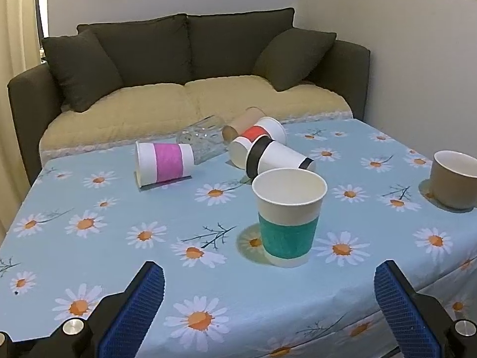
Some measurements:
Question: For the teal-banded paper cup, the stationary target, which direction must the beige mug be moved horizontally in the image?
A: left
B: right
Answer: A

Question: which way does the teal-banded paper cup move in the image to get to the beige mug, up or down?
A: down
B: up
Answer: B

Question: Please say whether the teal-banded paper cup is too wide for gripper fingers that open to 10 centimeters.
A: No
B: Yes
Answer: A

